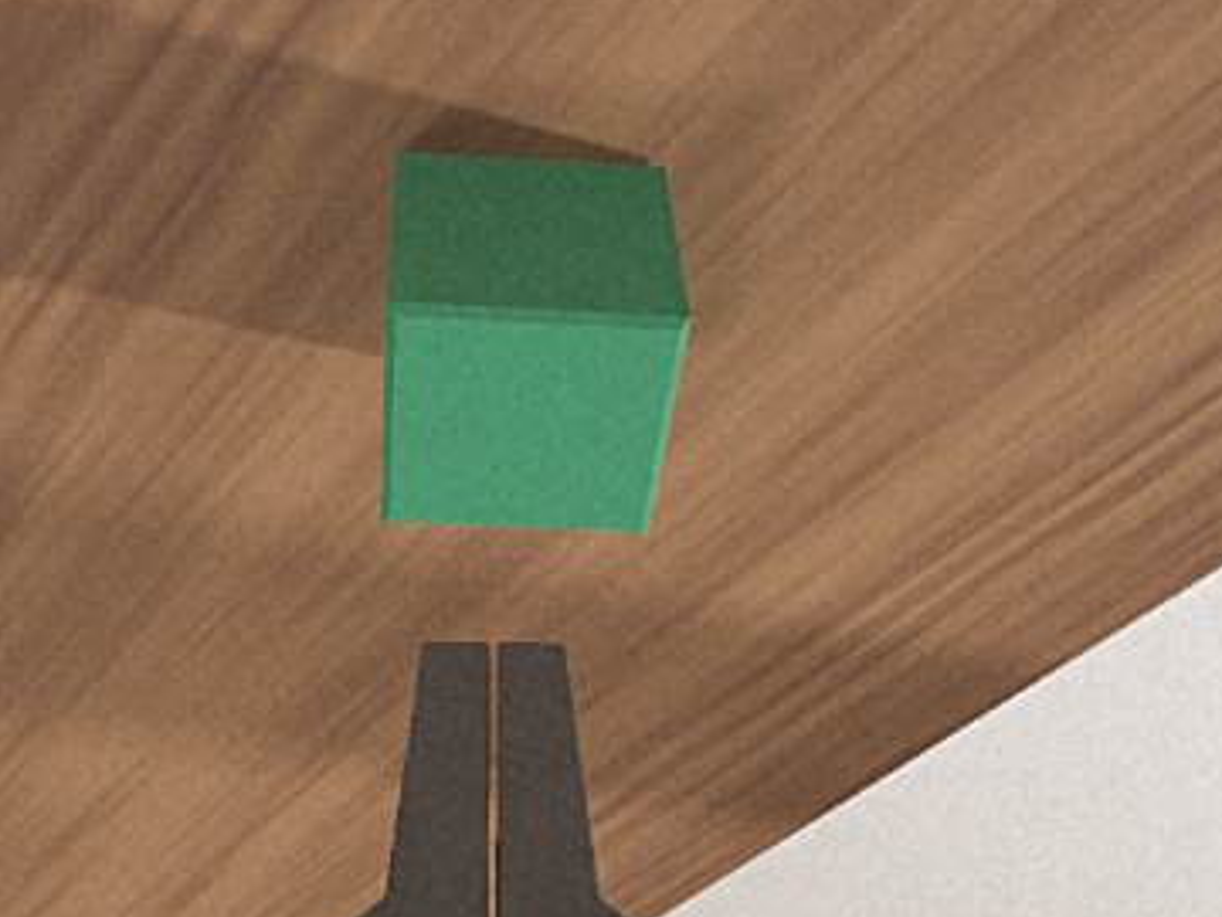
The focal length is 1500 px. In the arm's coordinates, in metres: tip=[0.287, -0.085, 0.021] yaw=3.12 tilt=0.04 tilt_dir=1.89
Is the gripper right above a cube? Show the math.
Cube: at (531, 341)
Where the gripper would land: (486, 127)
Error right in the image ≈ 0.006 m
Error up in the image ≈ -0.009 m
Image right, in the arm's axes = (cos(yaw), sin(yaw)) = (cos(3.12), sin(3.12)) = (-1.000, 0.022)
Image up, in the arm's axes = (-sin(yaw), cos(yaw)) = (-0.022, -1.000)
Move = error right × image right + error up × image up = 0.006 × (-1.000, 0.022) + (-0.009) × (-0.022, -1.000) = (-0.006, 0.009) m
Target = tip + move = (0.287, -0.085) + (-0.006, 0.009) = (0.281, -0.076) m
Distance to move = √((-0.006)² + 0.009²) = 0.011 m
Lined up (within 0.02 m)? 0.011 < 0.02, so yes
